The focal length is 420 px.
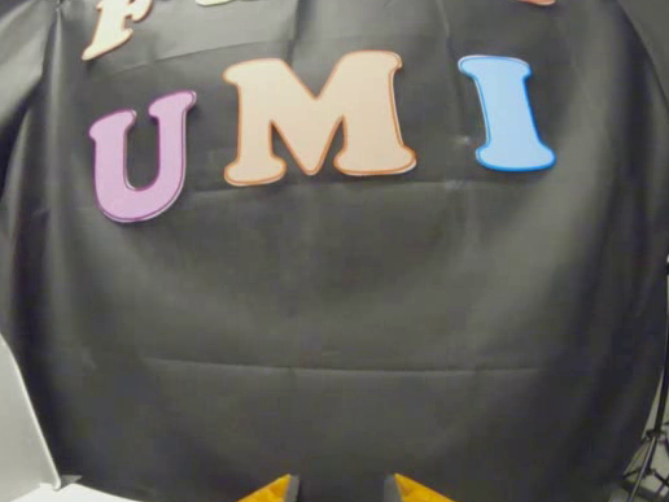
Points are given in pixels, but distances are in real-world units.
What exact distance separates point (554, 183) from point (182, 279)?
704mm

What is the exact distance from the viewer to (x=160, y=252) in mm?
744

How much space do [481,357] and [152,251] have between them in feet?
2.103

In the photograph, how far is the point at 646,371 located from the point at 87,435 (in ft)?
4.174

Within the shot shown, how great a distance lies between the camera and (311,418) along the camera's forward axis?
0.680m

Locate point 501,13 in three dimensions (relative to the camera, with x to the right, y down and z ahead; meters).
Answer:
(0.340, -0.595, 0.696)

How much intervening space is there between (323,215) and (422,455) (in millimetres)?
522

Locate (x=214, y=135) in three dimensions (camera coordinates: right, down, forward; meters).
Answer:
(-0.228, -0.256, 0.748)

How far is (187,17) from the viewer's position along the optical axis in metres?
0.782

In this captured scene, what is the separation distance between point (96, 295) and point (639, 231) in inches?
43.91

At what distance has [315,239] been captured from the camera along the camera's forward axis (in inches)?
27.90

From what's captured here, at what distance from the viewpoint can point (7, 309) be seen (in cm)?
76.0

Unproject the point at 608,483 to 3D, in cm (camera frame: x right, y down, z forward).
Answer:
(66.0, 62.1, 68.2)

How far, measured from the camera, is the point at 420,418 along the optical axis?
0.662m

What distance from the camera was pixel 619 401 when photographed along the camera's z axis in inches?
27.09

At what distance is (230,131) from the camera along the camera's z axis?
744 millimetres

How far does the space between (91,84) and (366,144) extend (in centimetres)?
70.4

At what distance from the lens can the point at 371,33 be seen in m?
0.719
